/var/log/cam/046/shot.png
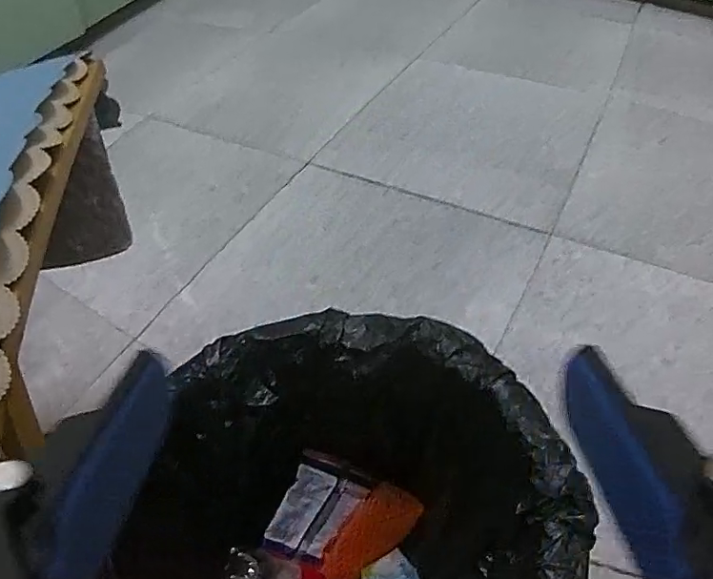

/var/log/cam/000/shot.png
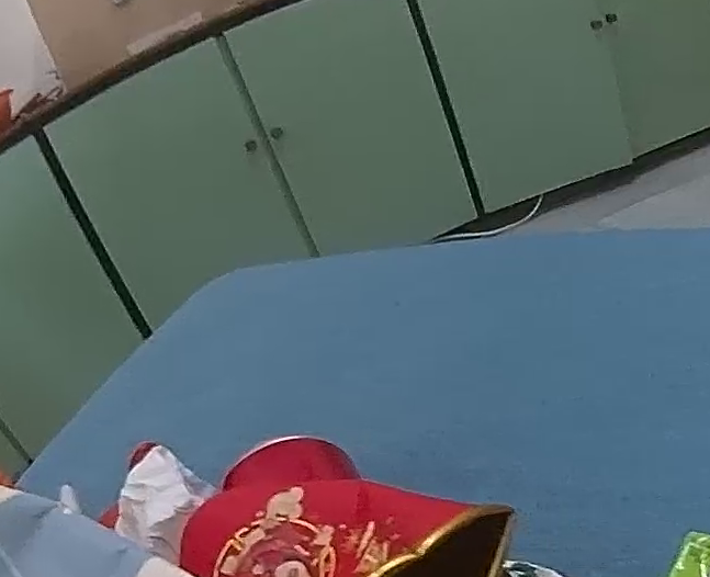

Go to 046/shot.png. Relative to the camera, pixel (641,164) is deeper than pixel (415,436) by 53.4 cm.
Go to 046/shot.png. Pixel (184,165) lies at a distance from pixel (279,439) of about 83.4 cm.
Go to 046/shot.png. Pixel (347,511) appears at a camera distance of 56.5 cm.
